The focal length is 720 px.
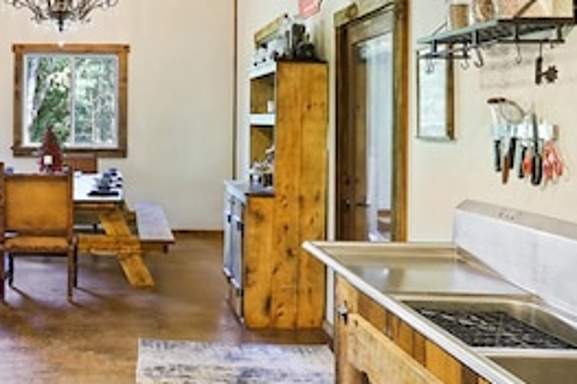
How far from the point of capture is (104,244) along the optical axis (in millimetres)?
5377

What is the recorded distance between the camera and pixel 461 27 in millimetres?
2561

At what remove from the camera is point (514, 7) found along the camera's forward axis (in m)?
2.30

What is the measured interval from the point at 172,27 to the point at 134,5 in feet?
1.62

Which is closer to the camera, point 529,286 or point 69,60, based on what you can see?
point 529,286

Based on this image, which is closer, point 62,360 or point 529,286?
point 529,286

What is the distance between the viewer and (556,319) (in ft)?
7.12

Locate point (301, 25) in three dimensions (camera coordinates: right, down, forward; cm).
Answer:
(7, -114, 494)

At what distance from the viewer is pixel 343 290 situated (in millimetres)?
2457

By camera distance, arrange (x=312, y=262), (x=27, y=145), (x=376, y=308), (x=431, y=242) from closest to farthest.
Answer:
(x=376, y=308)
(x=431, y=242)
(x=312, y=262)
(x=27, y=145)

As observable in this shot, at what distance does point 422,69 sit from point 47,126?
5571mm

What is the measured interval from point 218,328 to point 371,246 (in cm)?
220

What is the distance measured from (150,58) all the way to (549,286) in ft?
20.9

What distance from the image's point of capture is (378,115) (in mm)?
4054

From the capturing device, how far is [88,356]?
4009mm

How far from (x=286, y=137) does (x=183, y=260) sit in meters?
2.53

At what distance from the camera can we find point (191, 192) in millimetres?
8233

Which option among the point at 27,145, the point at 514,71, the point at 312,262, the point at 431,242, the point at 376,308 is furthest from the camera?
the point at 27,145

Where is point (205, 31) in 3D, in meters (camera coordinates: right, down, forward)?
(-0.96, -1.83, 8.09)

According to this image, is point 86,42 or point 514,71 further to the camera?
point 86,42

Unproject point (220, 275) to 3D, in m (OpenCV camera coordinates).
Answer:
(-0.61, 0.71, 6.27)

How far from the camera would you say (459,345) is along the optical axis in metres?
1.63

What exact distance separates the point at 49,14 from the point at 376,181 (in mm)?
3387
